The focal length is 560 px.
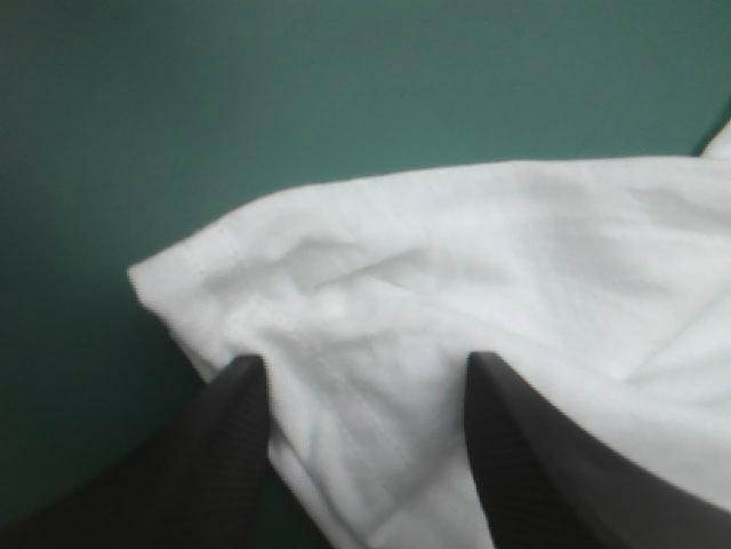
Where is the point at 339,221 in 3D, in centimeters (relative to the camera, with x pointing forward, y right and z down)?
(13.9, -0.5, -0.6)

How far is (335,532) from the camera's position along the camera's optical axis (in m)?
0.130

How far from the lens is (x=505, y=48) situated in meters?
0.167

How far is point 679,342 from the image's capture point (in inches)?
5.98

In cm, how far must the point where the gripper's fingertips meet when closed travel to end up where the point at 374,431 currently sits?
1.5

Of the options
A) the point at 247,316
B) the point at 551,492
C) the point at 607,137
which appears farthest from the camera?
the point at 607,137

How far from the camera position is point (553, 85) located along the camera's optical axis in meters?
0.169

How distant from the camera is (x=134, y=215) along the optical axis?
0.140 meters

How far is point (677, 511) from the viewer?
6.4cm

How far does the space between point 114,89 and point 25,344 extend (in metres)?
0.065

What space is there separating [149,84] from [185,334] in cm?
6.5

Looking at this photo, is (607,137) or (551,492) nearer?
(551,492)

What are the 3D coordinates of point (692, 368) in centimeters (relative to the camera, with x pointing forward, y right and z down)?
(14.9, 8.7, 3.2)

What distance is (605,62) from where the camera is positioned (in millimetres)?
173

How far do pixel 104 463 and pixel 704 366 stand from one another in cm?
15.1

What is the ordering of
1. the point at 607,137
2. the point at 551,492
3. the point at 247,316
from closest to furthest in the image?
1. the point at 551,492
2. the point at 247,316
3. the point at 607,137

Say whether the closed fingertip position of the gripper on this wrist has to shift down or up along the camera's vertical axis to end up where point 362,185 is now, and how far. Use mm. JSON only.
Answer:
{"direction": "up", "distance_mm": 47}

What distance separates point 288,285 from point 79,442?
0.059m

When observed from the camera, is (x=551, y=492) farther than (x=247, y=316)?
No

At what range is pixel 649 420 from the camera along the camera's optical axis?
0.138 metres

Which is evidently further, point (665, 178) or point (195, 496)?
point (665, 178)

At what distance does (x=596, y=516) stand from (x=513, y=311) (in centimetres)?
8.3

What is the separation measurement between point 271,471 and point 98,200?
7.8cm

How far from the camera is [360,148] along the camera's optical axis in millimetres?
154

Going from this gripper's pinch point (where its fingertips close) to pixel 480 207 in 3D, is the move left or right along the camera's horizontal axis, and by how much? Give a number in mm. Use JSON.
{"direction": "right", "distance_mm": 30}

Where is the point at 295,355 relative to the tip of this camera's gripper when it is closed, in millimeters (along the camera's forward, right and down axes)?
(10, -17, -6)

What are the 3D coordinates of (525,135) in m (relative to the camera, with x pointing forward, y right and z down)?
(0.164, 0.048, -0.032)
